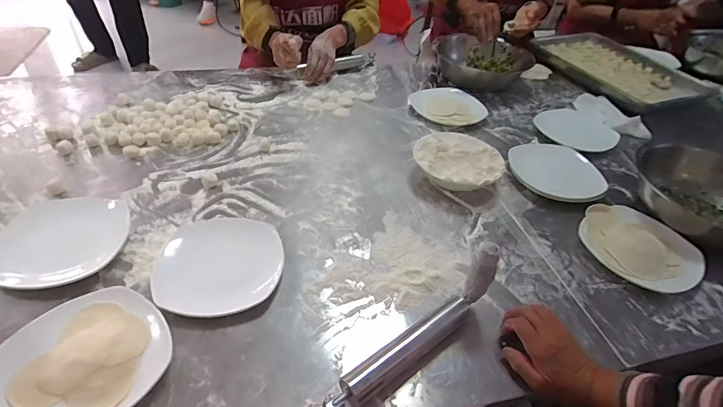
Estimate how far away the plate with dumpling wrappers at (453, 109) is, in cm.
104.5
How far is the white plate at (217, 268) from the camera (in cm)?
60.0
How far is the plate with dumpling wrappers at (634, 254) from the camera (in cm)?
71.9
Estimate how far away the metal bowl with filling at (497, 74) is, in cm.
124.1
